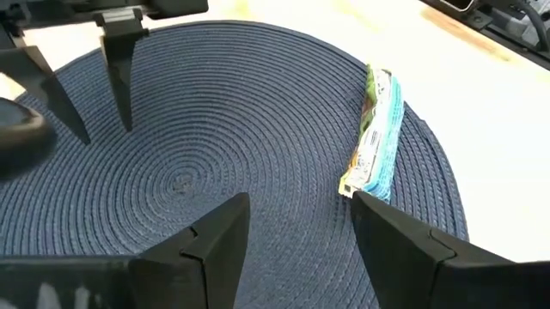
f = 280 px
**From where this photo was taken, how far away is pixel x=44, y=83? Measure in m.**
0.179m.

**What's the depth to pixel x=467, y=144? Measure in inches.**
8.8in.

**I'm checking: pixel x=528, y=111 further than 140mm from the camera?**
Yes.

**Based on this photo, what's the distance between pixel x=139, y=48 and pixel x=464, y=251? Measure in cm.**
31.7cm.

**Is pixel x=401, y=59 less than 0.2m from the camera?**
No.

